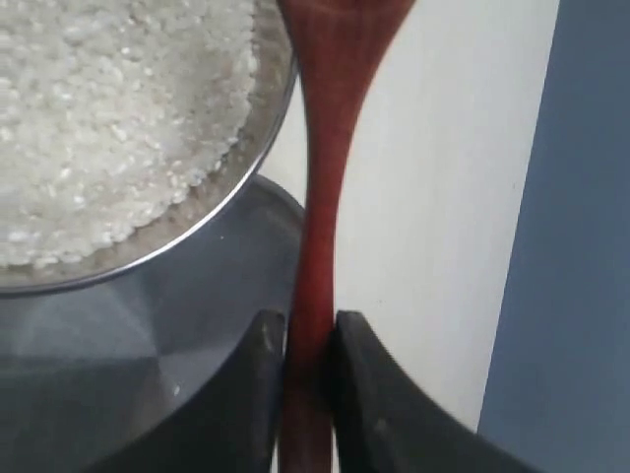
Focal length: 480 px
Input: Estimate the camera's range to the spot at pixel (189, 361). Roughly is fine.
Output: From the viewpoint of this photo, the spot at pixel (189, 361) is 25 cm away.
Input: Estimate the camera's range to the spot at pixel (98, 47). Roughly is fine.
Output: From the viewpoint of this photo, the spot at pixel (98, 47) is 13 cm away.
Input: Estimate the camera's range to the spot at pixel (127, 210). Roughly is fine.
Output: From the viewpoint of this photo, the spot at pixel (127, 210) is 14 cm away.
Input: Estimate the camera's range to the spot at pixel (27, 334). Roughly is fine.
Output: From the viewpoint of this photo, the spot at pixel (27, 334) is 19 cm away.
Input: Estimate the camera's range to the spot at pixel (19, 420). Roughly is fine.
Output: From the viewpoint of this photo, the spot at pixel (19, 420) is 20 cm away.
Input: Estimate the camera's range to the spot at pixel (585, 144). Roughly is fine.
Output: From the viewpoint of this photo, the spot at pixel (585, 144) is 47 cm away.
